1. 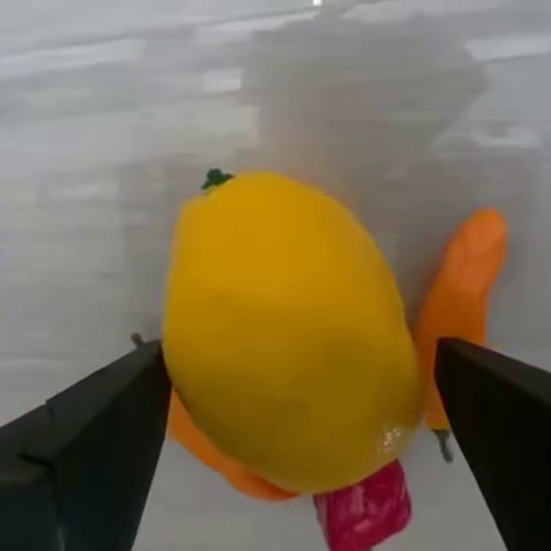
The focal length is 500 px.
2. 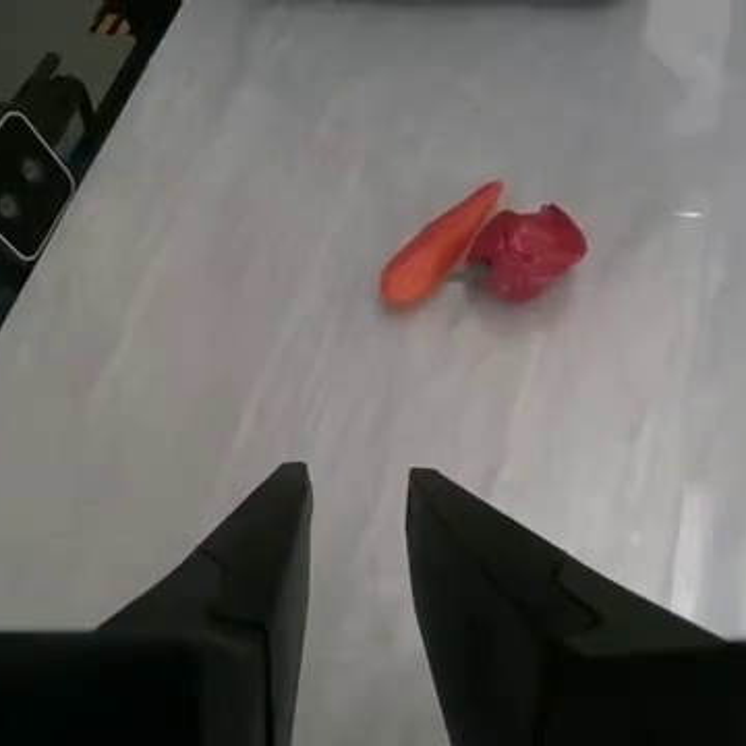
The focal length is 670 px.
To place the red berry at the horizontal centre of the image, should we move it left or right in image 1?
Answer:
left
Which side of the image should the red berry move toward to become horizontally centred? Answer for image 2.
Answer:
left
